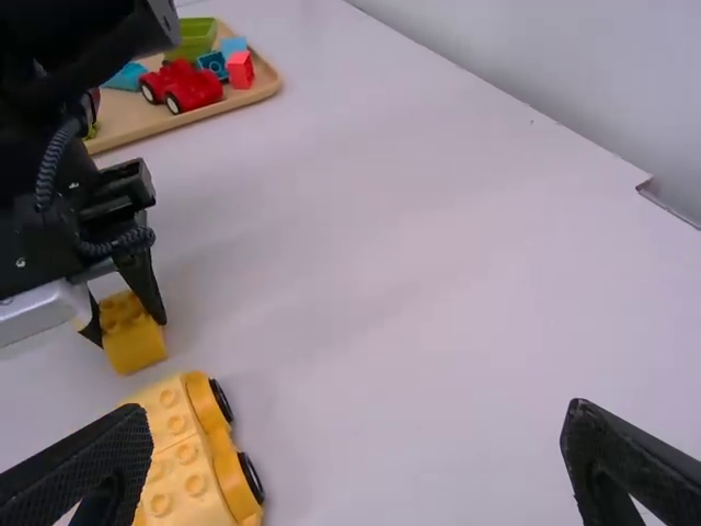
In which direction and by how much should the end effector translate sideways to align with the paler yellow block located at 198,484 (centimetres)?
Left by 7.0 cm
How much higher or lower than the tool line is the paler yellow block located at 198,484, as seen by the wrist camera (centimetres)?
Down by 10.0 cm
How far ahead of the fingertips is the paler yellow block located at 198,484, measured along the gripper's pointing direction (centimetres)?
6.1 cm
